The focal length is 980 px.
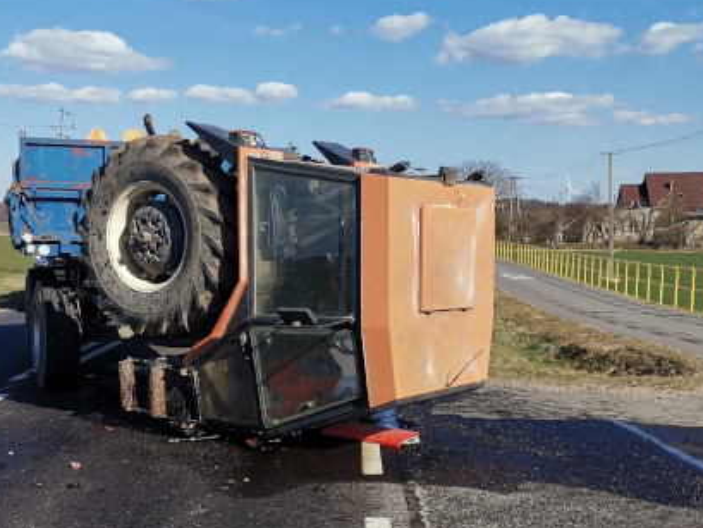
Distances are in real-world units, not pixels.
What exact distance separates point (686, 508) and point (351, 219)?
2.86 metres

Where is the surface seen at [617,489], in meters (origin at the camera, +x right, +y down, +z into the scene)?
(1.81, 1.53, 6.64)

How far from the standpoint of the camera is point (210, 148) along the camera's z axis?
7.56 metres

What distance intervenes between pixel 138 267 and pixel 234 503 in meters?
2.47

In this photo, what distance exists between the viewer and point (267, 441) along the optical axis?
7444 millimetres

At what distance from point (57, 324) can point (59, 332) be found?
96mm

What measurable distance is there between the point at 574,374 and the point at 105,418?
6976 millimetres

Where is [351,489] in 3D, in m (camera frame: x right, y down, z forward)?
(0.00, 1.54, 6.62)

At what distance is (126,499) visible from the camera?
20.3 ft

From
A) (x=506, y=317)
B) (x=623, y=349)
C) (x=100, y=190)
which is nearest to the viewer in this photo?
(x=100, y=190)

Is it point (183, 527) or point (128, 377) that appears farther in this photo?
point (128, 377)

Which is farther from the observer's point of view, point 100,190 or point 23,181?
point 23,181

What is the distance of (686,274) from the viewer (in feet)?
178

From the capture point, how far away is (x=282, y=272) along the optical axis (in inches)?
269

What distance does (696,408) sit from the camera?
10.6 meters

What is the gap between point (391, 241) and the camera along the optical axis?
6618 millimetres

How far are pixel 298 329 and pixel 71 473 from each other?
6.38ft

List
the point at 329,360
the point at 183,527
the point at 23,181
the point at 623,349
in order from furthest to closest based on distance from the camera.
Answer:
1. the point at 623,349
2. the point at 23,181
3. the point at 329,360
4. the point at 183,527

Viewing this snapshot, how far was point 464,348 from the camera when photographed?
295 inches

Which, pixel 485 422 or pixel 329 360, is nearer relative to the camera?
pixel 329 360

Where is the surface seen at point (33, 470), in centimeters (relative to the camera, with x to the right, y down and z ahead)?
(-230, 149, 690)

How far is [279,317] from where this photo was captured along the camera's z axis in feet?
22.1

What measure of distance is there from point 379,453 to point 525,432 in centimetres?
157
